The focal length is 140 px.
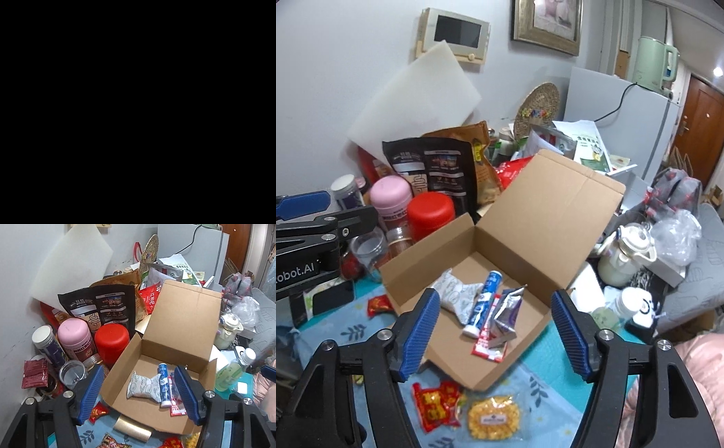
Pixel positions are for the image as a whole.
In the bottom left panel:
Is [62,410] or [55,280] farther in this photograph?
[55,280]

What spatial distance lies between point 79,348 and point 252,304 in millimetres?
774

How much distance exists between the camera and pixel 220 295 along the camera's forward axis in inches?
16.99

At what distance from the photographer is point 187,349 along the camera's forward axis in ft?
1.359

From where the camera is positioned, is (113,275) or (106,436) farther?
(113,275)

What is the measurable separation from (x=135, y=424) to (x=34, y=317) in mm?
435

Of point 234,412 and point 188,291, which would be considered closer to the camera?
point 234,412

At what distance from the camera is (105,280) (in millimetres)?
370

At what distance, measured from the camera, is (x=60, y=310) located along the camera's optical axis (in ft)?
1.311

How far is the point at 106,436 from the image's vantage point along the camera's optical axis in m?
0.307

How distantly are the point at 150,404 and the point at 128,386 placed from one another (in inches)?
3.55

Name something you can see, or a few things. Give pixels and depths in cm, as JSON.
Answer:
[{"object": "white patterned packet", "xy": [142, 386], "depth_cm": 38.7}, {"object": "open cardboard box", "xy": [124, 365], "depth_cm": 38.7}, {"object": "pink jar", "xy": [76, 340], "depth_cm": 38.5}, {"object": "green bottle", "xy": [231, 371], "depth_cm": 33.8}, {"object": "blue tube", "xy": [163, 383], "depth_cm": 40.6}, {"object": "red jar", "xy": [112, 342], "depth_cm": 36.9}]

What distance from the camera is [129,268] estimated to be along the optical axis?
715 mm

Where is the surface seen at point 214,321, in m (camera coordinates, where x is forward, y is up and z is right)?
(0.415, 0.046, 0.255)

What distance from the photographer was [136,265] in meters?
0.665

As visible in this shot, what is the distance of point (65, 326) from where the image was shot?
392mm

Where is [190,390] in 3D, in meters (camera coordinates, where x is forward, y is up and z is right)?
(0.082, -0.036, 0.034)

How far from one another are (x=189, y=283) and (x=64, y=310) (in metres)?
0.585
